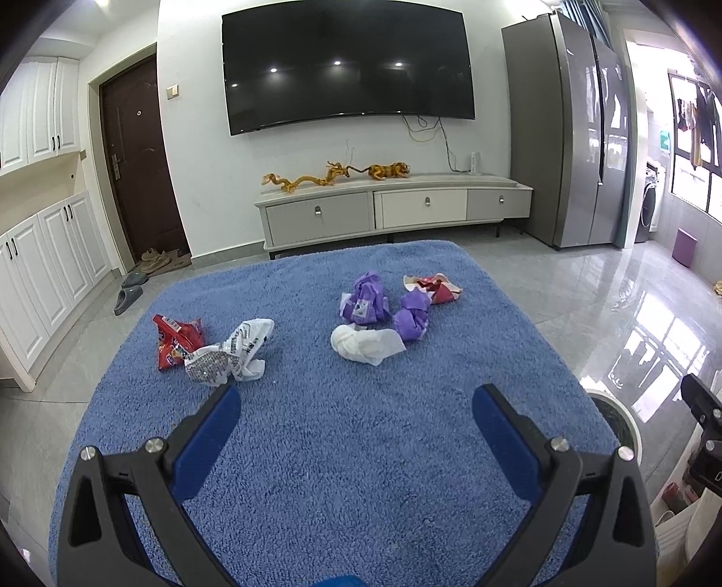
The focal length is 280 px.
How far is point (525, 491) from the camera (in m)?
0.057
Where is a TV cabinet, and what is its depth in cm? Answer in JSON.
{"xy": [393, 208], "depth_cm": 148.9}
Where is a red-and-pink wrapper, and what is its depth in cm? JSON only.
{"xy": [436, 287], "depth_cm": 32.6}
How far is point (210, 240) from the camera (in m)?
1.647
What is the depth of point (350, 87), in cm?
124.4
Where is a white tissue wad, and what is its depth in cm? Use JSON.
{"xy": [363, 344], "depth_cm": 25.3}
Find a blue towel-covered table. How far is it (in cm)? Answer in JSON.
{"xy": [343, 452], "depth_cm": 19.4}
